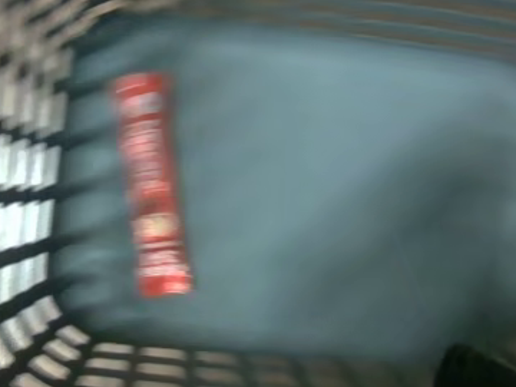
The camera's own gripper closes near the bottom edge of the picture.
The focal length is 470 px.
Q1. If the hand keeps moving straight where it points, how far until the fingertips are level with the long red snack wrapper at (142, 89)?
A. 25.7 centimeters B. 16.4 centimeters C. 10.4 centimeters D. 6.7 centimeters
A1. A. 25.7 centimeters

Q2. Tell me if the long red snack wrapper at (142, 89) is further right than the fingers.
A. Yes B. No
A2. B. No

